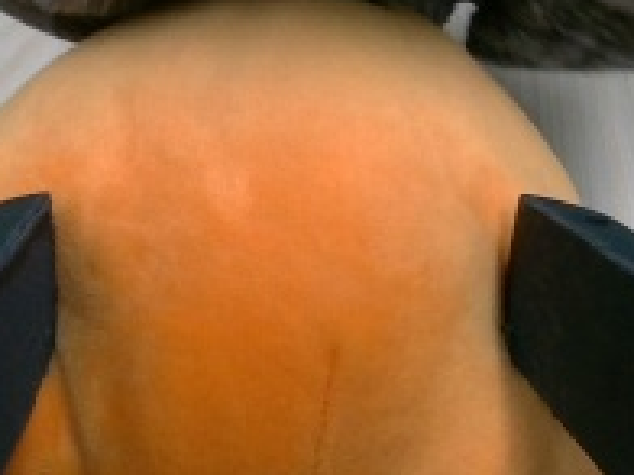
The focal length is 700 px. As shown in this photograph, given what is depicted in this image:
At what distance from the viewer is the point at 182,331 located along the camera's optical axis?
8.9 cm

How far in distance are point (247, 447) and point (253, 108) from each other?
1.71 inches

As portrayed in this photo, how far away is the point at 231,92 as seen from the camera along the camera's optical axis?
9.3 cm

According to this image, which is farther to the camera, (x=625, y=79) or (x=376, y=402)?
(x=625, y=79)

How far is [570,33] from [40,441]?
0.396 feet

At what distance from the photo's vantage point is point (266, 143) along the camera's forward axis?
0.297 feet

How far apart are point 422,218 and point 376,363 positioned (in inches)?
0.76

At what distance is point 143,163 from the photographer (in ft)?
0.299

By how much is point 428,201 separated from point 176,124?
3.5 cm

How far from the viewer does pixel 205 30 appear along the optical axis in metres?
0.100

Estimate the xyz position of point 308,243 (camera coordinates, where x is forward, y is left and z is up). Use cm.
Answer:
(8.9, 0.1, -0.1)

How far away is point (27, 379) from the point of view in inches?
3.18

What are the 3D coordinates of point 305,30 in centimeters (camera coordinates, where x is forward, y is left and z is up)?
(10.0, 0.2, 3.0)

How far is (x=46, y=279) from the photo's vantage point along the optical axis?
0.088 meters

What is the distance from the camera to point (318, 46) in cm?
9.8

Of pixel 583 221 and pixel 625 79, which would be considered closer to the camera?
pixel 583 221

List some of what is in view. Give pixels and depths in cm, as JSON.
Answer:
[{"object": "ball", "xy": [263, 276], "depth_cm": 8.9}]

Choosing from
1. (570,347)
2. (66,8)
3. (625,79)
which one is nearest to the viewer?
(570,347)
